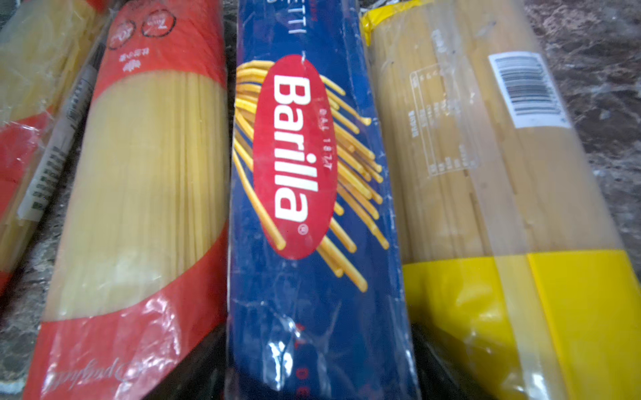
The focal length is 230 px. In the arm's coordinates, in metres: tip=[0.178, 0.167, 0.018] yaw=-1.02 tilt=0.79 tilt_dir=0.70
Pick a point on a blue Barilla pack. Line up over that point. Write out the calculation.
Blue Barilla pack: at (312, 173)
Where the gripper would land: (315, 334)
Error right in the image ~ 0.004 m
Error up in the image ~ 0.053 m
Image right, in the arm's axes = (cos(yaw), sin(yaw)) = (cos(-1.02), sin(-1.02)) = (0.523, -0.852)
Image up, in the arm's axes = (-sin(yaw), cos(yaw)) = (0.852, 0.523)
Move = error right * image right + error up * image up = 0.004 * (0.523, -0.852) + 0.053 * (0.852, 0.523) = (0.047, 0.024) m
New position = tip + move = (0.178, 0.167) + (0.047, 0.024) = (0.225, 0.191) m
Distance to move = sqrt(0.047**2 + 0.024**2) = 0.053 m
Already lined up (within 0.02 m)? 0.053 >= 0.02, so no
